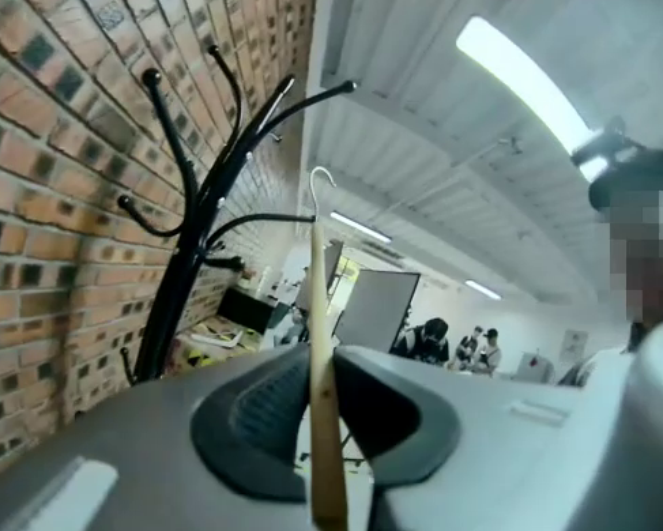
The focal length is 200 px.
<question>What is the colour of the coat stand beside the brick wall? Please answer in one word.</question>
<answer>Black</answer>
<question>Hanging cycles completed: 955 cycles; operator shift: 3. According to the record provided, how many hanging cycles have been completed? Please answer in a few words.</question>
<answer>955 cycles</answer>
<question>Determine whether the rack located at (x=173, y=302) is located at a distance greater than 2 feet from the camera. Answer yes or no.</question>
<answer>no</answer>
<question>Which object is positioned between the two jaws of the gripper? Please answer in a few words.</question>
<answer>A hanger with a metal hook</answer>
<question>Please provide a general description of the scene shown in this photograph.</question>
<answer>The photograph shows an indoor workspace with a brick wall on the left and a pale ceiling fitted with bright light strips. In the foreground, a gripper holds a wooden hanger with a metal hook near a dark coat stand. Several people are visible in the background, and another person is partly visible at the right edge.</answer>
